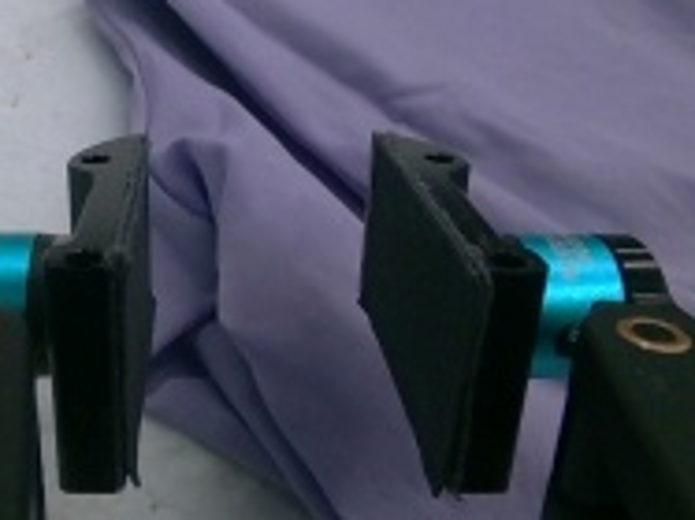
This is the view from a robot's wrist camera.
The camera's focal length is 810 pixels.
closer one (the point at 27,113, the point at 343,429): The point at 343,429
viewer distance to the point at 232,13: 17.0 cm
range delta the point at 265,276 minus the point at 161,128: -2.9 cm
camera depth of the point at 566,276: 8.7 cm
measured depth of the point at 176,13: 16.6 cm
